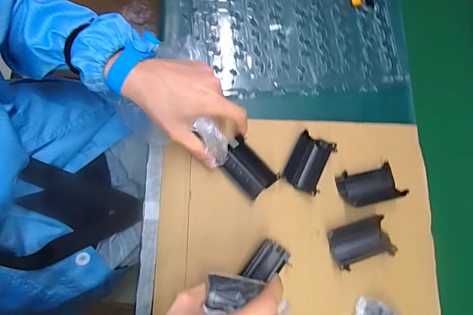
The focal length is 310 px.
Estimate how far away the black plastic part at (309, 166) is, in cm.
38.2
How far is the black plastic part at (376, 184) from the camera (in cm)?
38.0
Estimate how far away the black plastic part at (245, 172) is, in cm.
37.8
